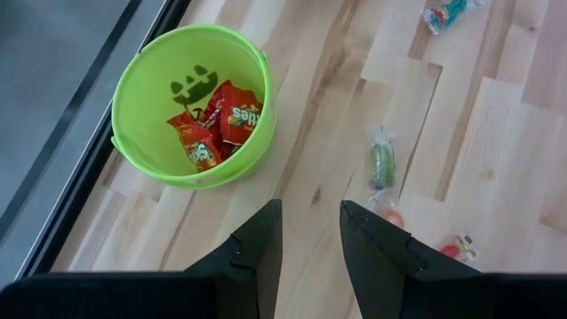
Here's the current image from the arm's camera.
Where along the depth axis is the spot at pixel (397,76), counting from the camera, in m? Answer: 0.342
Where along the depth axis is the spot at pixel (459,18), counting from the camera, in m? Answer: 0.346
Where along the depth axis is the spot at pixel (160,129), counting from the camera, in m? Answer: 0.302
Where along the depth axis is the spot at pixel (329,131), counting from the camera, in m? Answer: 0.340
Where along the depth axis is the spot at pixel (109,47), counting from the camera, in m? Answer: 1.514
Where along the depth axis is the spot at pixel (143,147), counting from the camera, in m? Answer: 0.270
